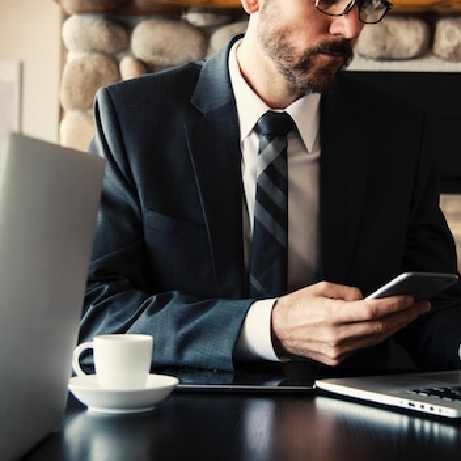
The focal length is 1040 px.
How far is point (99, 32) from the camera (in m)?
2.799
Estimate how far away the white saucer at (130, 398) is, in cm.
98.3
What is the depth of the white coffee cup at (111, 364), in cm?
101.9
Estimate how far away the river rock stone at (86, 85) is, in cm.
277.9
